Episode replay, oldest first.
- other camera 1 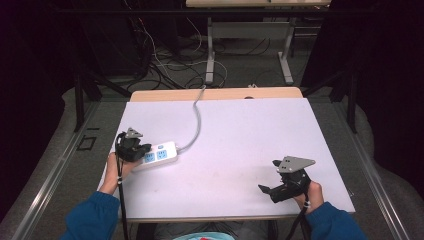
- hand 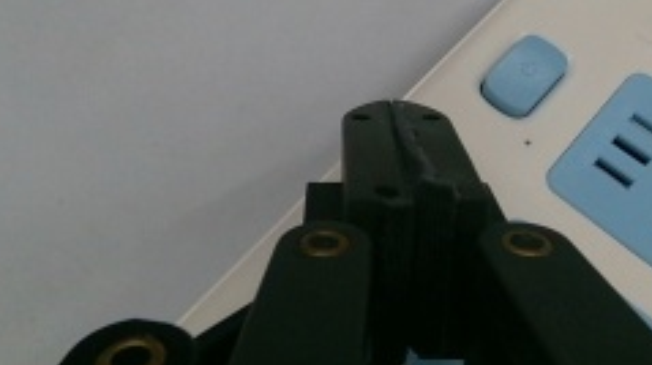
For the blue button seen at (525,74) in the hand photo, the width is 1.2 centimeters.
